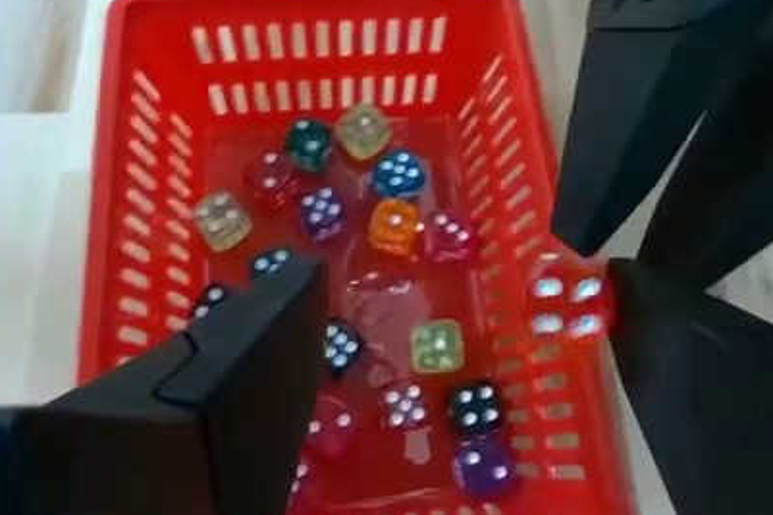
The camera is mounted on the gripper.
Q1. Suppose the picture is rotated 270 degrees clockwise. Is the red basket at <243, 56> then in the bottom or top half?
A1. bottom

Q2. To reach the red basket at <243, 56> from the image centre, should the gripper move away from or towards the image's left edge?
A2. towards

Q3. Would a coin placed midway between the black die at <342, 342> and the dice at <475, 409> be on the right of the dice at <475, 409> in the photo?
A3. no

Q4. Between the black die at <342, 342> and the dice at <475, 409>, which has the smaller pixel column number, counting from the image's left edge: the black die at <342, 342> or the dice at <475, 409>?
A4. the black die

